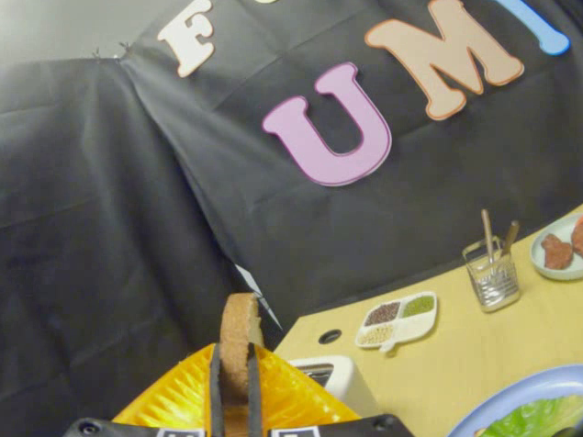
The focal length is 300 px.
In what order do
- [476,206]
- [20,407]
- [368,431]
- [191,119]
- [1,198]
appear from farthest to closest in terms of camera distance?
[191,119] → [476,206] → [1,198] → [20,407] → [368,431]

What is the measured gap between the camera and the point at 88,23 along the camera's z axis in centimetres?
84.2

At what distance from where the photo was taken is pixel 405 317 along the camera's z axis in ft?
1.751

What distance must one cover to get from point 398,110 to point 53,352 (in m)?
1.023

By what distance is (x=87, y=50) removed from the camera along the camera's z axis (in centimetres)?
92.2

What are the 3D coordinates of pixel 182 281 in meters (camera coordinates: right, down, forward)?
(-0.291, 0.196, 0.759)

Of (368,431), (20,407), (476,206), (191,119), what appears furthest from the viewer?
(191,119)

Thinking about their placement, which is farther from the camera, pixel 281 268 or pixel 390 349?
pixel 281 268

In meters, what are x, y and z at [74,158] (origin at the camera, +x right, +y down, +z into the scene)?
(-0.581, -0.200, 0.654)

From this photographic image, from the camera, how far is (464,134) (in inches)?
25.16

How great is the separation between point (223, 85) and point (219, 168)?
0.309m

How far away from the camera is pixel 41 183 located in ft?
1.812

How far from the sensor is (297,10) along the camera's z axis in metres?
0.685

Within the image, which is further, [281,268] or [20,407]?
[281,268]

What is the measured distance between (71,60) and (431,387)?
4.810 feet

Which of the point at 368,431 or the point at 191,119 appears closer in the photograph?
the point at 368,431

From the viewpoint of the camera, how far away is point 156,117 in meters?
0.909

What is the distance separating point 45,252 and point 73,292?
0.124 m

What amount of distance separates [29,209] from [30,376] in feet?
1.451

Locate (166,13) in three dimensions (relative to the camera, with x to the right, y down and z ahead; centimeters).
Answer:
(-43.4, -94.6, 84.3)

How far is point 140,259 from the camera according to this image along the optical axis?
68.3 centimetres

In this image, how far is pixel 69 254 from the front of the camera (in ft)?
1.792

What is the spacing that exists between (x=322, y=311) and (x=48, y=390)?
743mm
